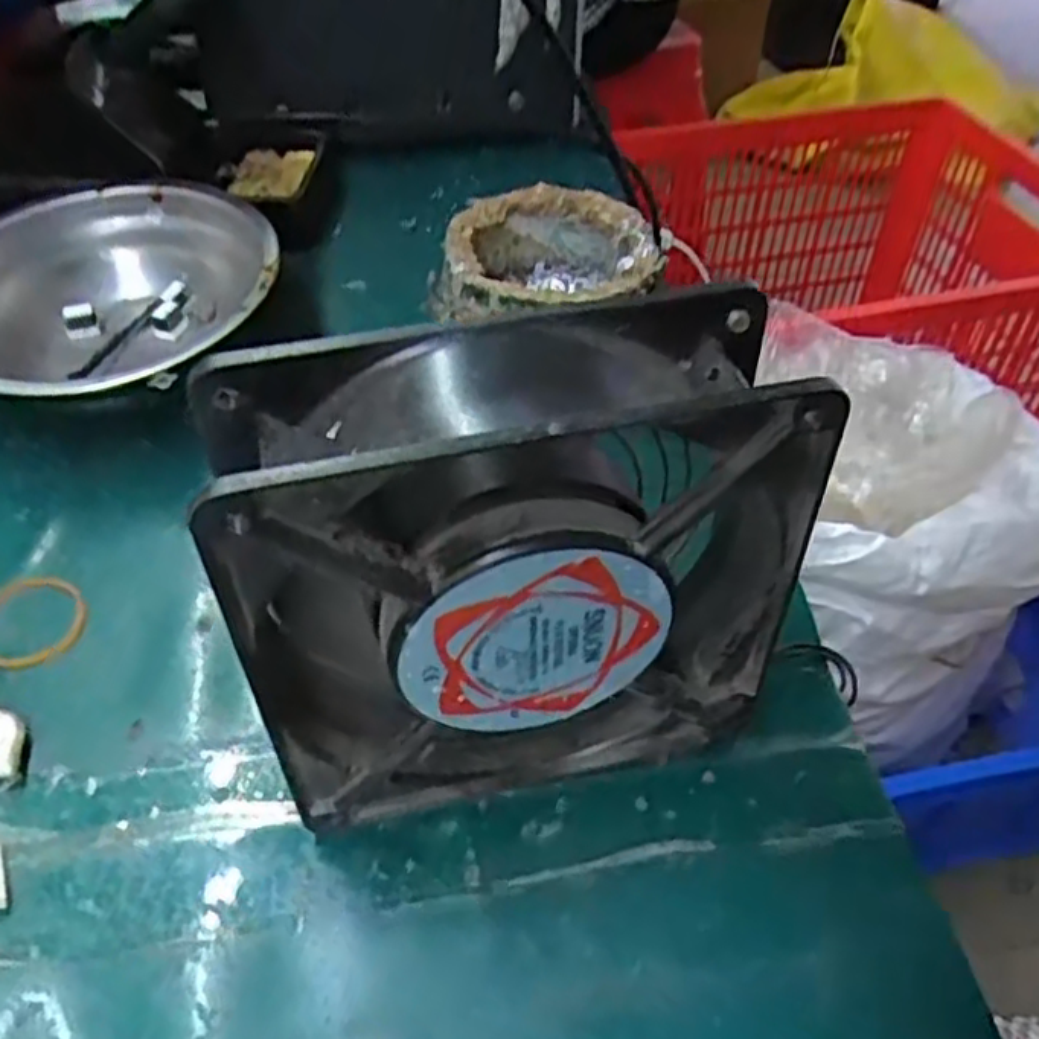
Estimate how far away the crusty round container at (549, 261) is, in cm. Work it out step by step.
Endpoints: (432, 294), (667, 258)
Physical size ≈ 9.5 cm
Size in pixels = √((667 - 432)² + (294 - 258)²) = 238 px
Focal length ≈ 910 px
Depth = focal length · physical size / size in pixels = 910 · 9.5 / 238 = 36.3 cm
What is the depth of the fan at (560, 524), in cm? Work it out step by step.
Endpoints: (190, 512), (818, 512)
Physical size ≈ 14.4 cm
Size in pixels = 818 - 190 = 628 px
Depth = focal length · physical size / size in pixels = 910 · 14.4 / 628 = 20.9 cm
